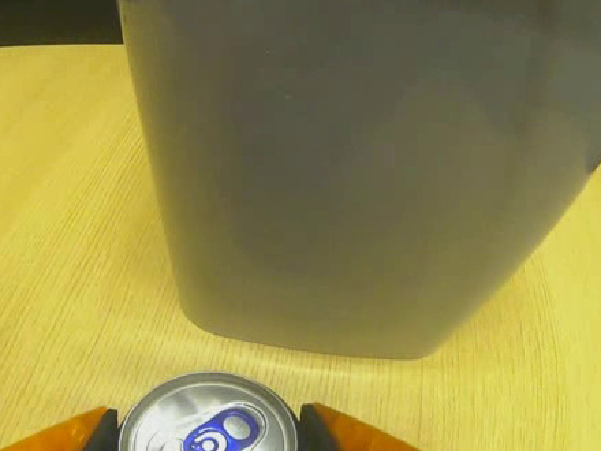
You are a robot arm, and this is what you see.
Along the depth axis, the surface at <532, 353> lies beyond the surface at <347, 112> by 0.14 m.
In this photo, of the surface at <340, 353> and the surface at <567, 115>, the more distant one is the surface at <340, 353>.
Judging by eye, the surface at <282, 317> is 0.21 m from the camera.
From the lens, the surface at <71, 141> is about 0.35 m away.
